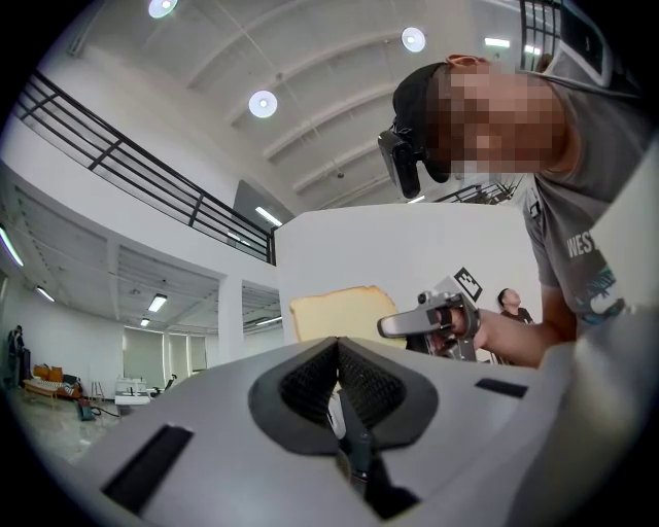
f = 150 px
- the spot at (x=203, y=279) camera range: 2.21 m
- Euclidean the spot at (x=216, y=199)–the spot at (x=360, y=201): 5.63 m
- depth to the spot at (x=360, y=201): 6.49 m
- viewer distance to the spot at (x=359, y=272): 2.19 m
